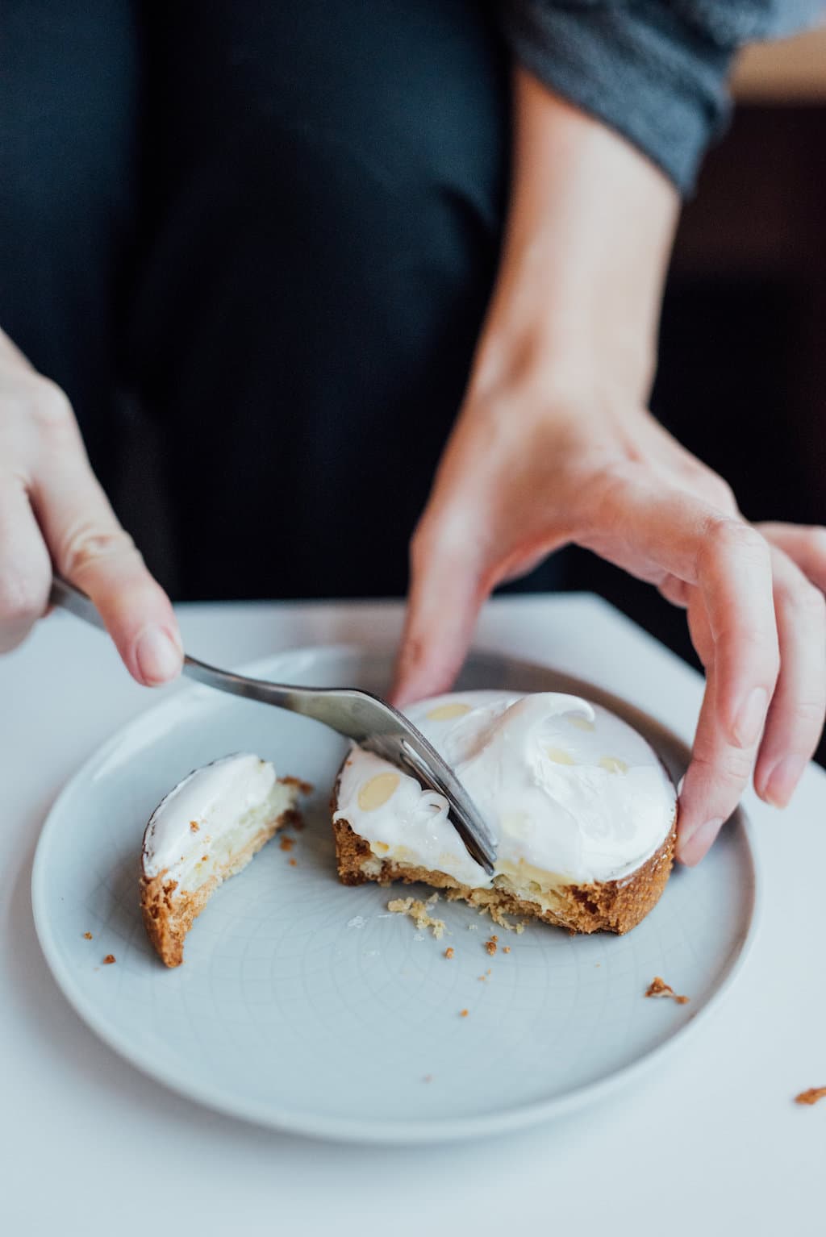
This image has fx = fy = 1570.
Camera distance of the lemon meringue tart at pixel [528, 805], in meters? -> 0.385 m
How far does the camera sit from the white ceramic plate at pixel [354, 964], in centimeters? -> 37.4 cm
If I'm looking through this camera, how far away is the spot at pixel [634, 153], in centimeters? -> 55.4 cm
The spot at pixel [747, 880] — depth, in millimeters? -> 391 mm
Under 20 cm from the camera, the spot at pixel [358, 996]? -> No
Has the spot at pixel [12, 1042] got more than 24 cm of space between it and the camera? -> Yes
